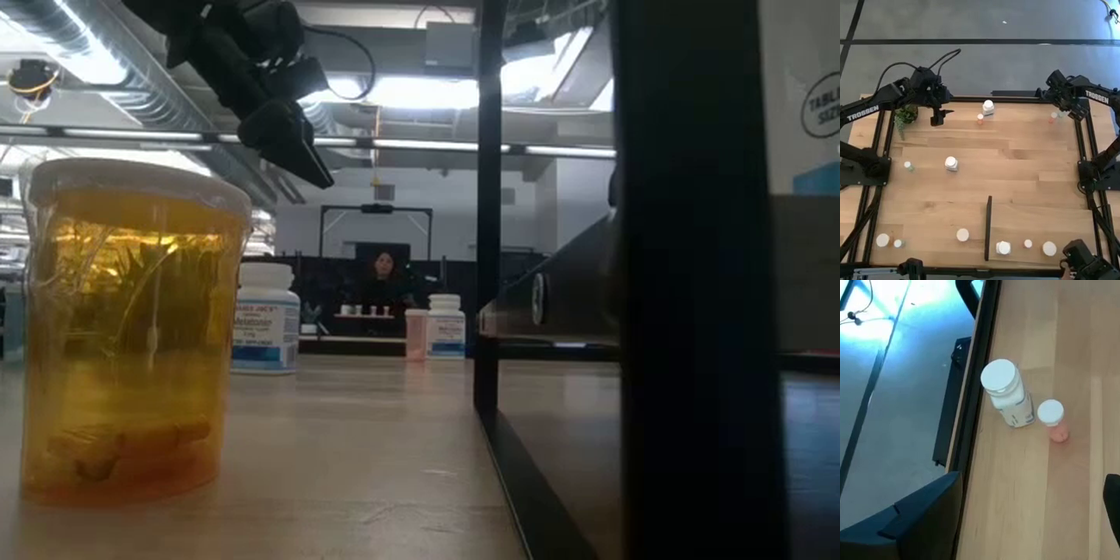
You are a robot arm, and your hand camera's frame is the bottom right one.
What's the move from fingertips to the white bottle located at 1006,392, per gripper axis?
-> 1.3 centimetres to the left, 0.0 centimetres up, 19.3 centimetres forward.
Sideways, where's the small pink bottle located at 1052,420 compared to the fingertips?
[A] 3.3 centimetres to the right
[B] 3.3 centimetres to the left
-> A
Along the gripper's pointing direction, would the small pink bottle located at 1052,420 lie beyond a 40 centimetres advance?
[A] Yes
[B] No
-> B
